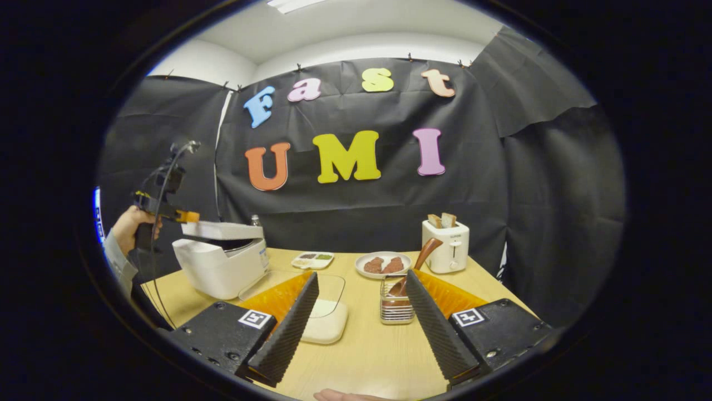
**Camera distance of the spot at pixel (456, 157)? In millimetres, please. A rough figure will do.**
The depth is 839 mm.

**Camera distance of the spot at pixel (280, 327)? In millimetres, please. A rough figure will do.**
The depth is 61 mm.

**Camera distance of the spot at pixel (408, 150)? In millimetres, please. A rough figure will do.**
The depth is 885 mm.

**Camera distance of the spot at pixel (290, 307)? In millimetres, please. A rough figure will do.**
The depth is 84 mm.

